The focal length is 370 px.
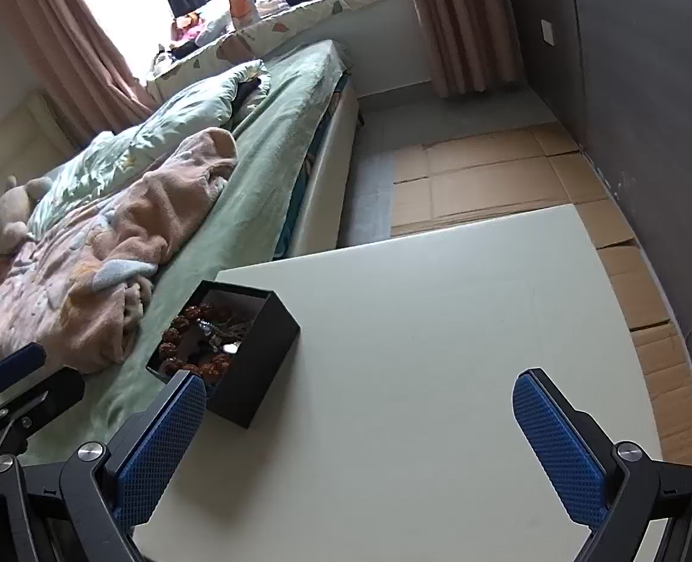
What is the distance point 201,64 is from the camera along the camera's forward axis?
1.563 m

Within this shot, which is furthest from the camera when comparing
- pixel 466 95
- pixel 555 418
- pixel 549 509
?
pixel 466 95

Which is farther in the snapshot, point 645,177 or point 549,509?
point 645,177

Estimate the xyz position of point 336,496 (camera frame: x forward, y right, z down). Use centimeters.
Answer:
(24.0, -0.8, 15.9)

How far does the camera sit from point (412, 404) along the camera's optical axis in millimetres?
271

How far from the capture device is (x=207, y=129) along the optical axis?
74.1 cm

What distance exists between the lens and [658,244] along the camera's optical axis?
2.030 feet

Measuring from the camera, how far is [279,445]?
28.4cm

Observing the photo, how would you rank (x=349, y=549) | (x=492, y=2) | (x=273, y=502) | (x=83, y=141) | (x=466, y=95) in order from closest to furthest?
(x=349, y=549) → (x=273, y=502) → (x=492, y=2) → (x=466, y=95) → (x=83, y=141)

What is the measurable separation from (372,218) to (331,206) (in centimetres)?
21.6

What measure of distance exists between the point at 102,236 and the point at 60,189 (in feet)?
3.221

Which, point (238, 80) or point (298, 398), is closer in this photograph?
point (298, 398)

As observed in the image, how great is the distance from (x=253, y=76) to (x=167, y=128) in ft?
1.181

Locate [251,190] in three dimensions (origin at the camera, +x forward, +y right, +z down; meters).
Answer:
(0.628, -0.168, -0.159)

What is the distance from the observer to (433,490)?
0.720 feet

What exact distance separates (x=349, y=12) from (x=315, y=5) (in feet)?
0.528

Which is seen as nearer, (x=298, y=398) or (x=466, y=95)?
(x=298, y=398)

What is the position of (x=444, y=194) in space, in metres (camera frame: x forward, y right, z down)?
(1.113, 0.311, -0.270)

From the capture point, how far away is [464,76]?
4.567 ft

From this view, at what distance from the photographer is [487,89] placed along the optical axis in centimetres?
148.9

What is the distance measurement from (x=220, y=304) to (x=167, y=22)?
2.635m

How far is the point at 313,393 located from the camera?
309mm

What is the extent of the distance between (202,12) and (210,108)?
1969 millimetres
